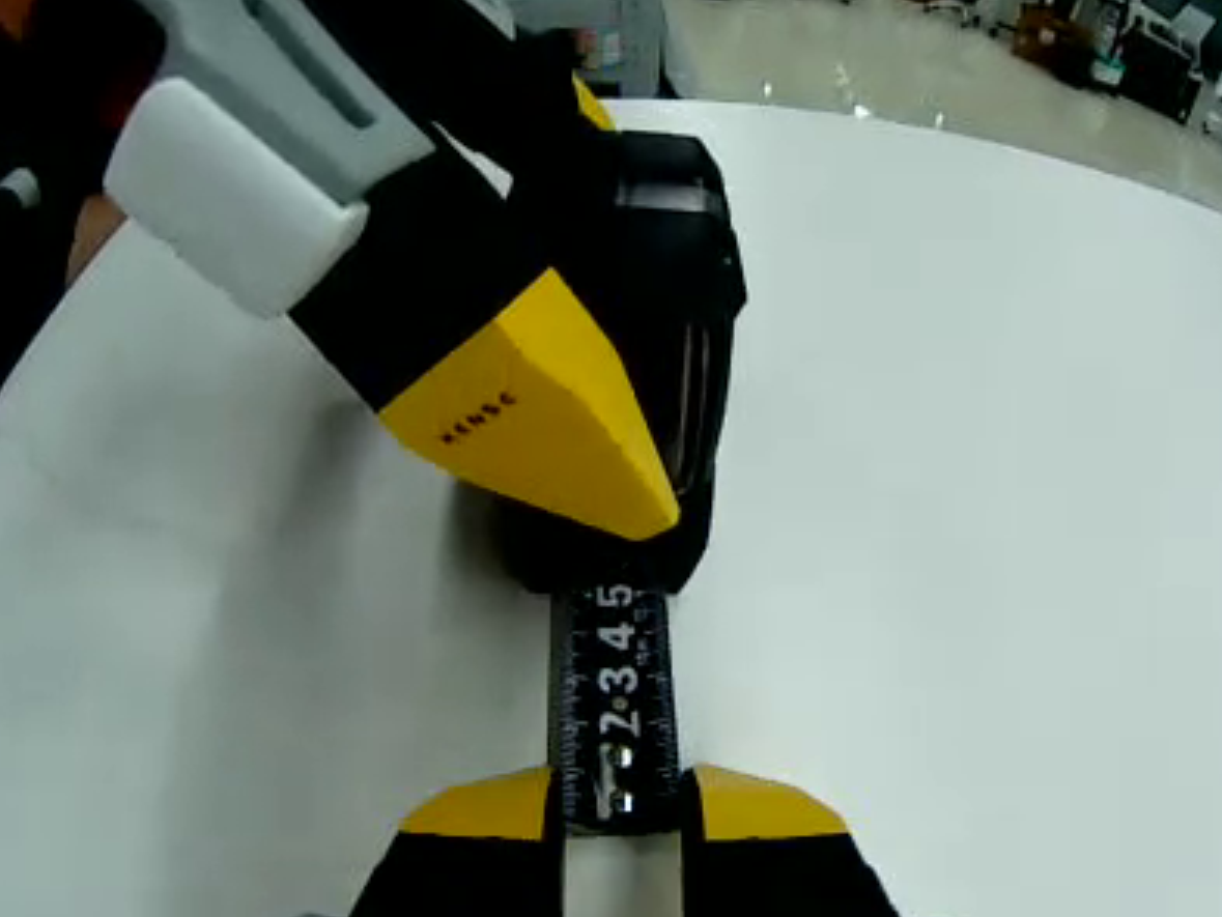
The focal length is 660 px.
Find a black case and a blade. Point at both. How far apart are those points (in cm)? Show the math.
Black case: at (685, 287), depth ≈ 11.0 cm
Blade: at (614, 679), depth ≈ 12.6 cm
Offset in the image plane ≈ 7.4 cm
Depth offset = 12.6 - 11.0 = 1.6 cm
Distance = sqrt(offset in the image plane^2 + depth offset^2) = sqrt(7.4^2 + 1.6^2) = 7.6 cm
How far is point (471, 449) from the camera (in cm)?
9.1
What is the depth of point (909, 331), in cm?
21.7
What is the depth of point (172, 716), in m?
0.13
